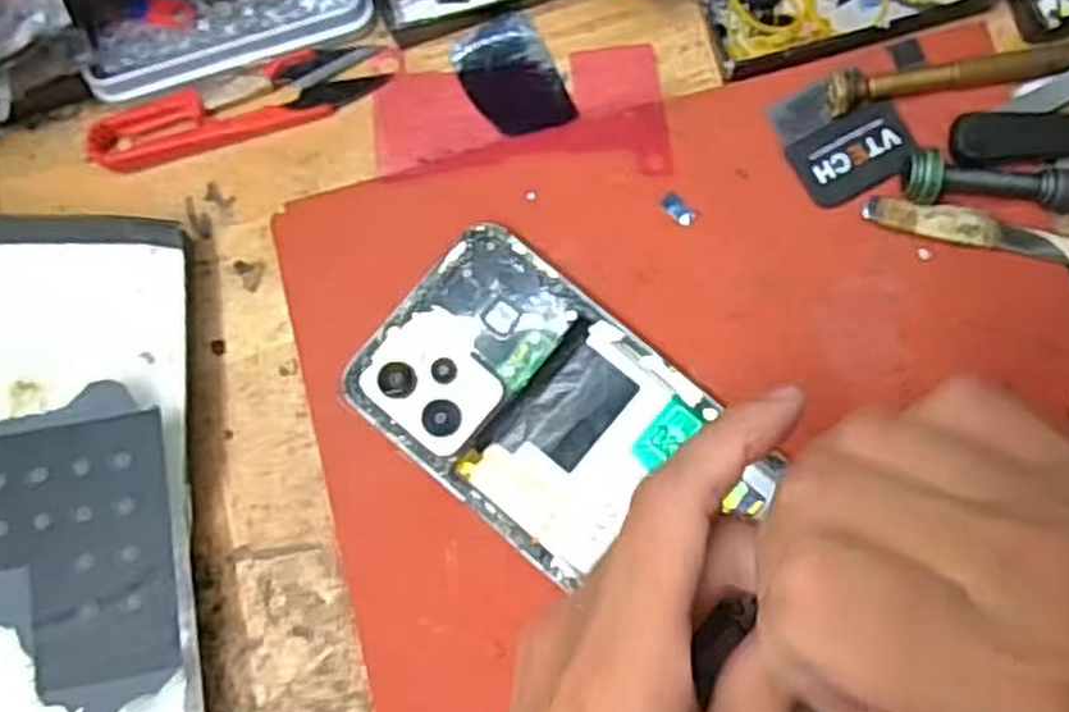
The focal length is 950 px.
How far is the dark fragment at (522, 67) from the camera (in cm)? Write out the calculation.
Opposite edges: (483, 24), (541, 131)
Actual span ≈ 4.2 cm
Span in the image = √((541 - 483)² + (131 - 24)²) = 122 px
Distance from the camera = focal length · actual span / span in the image = 950 · 4.2 / 122 = 32.7 cm
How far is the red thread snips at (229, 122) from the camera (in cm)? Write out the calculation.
Opposite edges: (90, 161), (399, 56)
Actual span ≈ 11.3 cm
Span in the image = √((399 - 90)² + (161 - 56)²) = 326 px
Distance from the camera = focal length · actual span / span in the image = 950 · 11.3 / 326 = 32.9 cm
